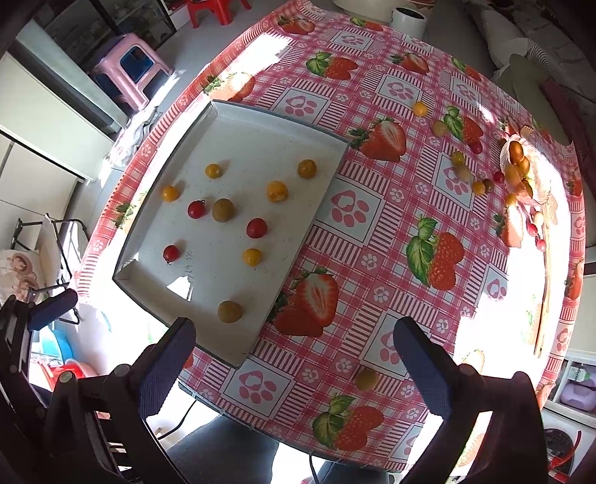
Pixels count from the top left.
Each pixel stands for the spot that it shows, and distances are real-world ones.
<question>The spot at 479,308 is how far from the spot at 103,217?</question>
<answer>~525 millimeters</answer>
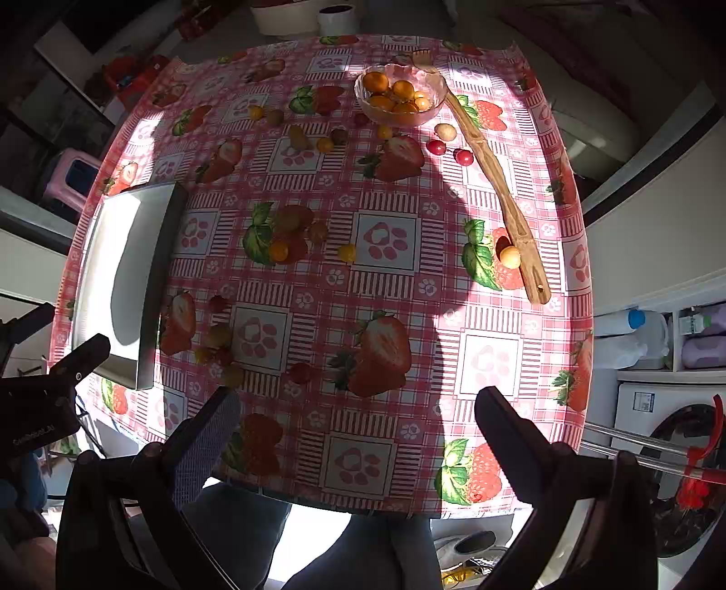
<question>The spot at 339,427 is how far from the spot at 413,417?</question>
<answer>~76 millimeters</answer>
